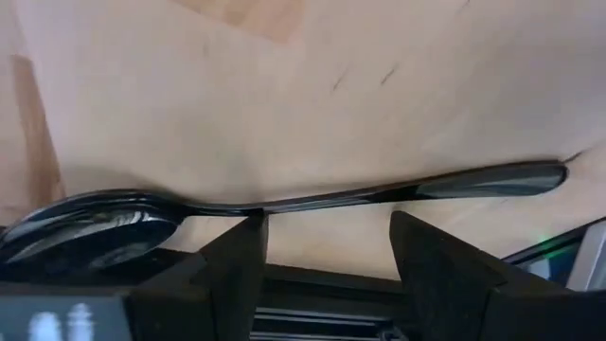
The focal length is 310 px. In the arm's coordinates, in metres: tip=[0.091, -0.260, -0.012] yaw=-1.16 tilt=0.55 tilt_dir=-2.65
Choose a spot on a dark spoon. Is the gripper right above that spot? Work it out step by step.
Dark spoon: pixel (284, 204)
Going straight down, the gripper lands at: (333, 223)
Gap right in the picture: about -0.016 m
Gap up in the picture: about 0.016 m
Picture right, in the arm's axes = (cos(yaw), sin(yaw)) = (cos(-1.16), sin(-1.16)) = (0.399, -0.917)
Picture up, in the arm's axes = (-sin(yaw), cos(yaw)) = (0.917, 0.399)
Move = gap right * picture right + gap up * picture up = -0.016 * (0.399, -0.917) + 0.016 * (0.917, 0.399) = (0.008, 0.021) m
Target = tip + move = (0.091, -0.260) + (0.008, 0.021) = (0.099, -0.239) m
Length of the move = sqrt(0.008^2 + 0.021^2) = 0.022 m
Lined up (within 0.02 m)? 0.022 >= 0.02, so no
